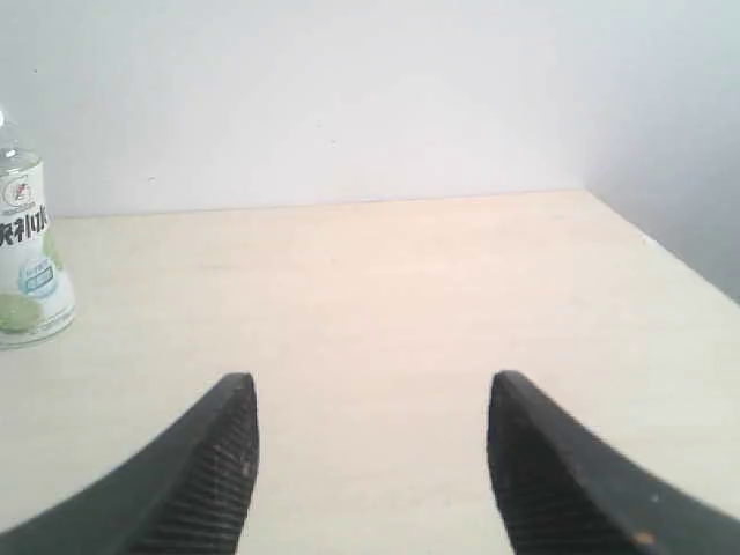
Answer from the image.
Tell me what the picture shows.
Two dark gripper fingers reach over a pale, light wood-toned table against a white wall, with a labelled bottle partly cut off at the left edge.

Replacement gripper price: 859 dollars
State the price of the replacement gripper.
The replacement gripper costs 859 dollars.

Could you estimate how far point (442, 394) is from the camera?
That's 0.409 metres.

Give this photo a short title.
Gripper Over a Nearly Empty Table

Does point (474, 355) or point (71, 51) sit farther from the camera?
The more distant is point (71, 51).

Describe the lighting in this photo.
The lighting is bright and even, with some areas looking a little washed out.

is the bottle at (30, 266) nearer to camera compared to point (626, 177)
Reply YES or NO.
YES.

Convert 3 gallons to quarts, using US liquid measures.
3 US gallons equal 12 quarts.

